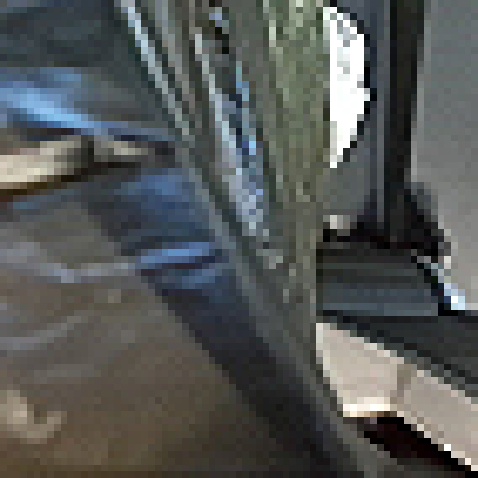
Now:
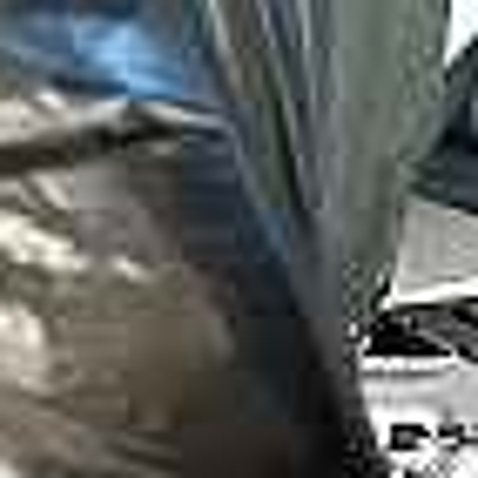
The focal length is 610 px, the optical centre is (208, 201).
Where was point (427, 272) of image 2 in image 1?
hidden
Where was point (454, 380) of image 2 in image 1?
hidden
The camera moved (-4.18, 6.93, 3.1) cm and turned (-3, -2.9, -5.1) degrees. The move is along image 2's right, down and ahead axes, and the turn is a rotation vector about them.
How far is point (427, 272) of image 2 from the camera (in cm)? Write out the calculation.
Match in image 1: hidden, so can't triangulate
Estimated depth: about 32.5 cm
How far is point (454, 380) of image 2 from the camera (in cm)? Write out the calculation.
Match in image 1: hidden, so can't triangulate
Estimated depth: about 53.6 cm
